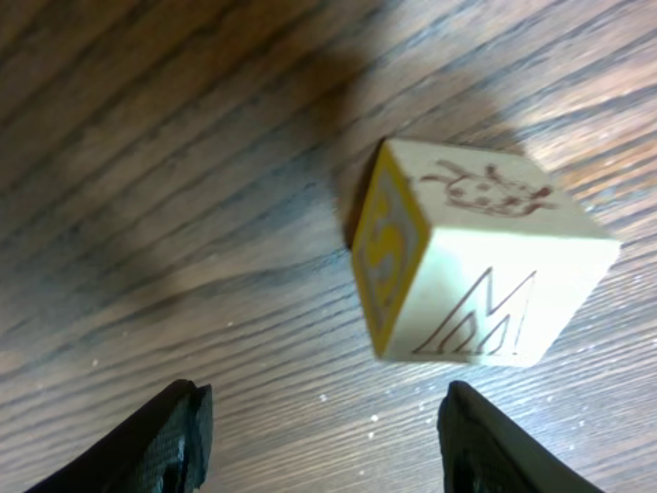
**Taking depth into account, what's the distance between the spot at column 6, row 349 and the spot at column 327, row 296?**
8.1 centimeters

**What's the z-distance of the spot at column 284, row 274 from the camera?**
10.2 centimeters

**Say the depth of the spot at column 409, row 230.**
6.9 centimeters

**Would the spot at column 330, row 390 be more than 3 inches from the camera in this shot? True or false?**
true

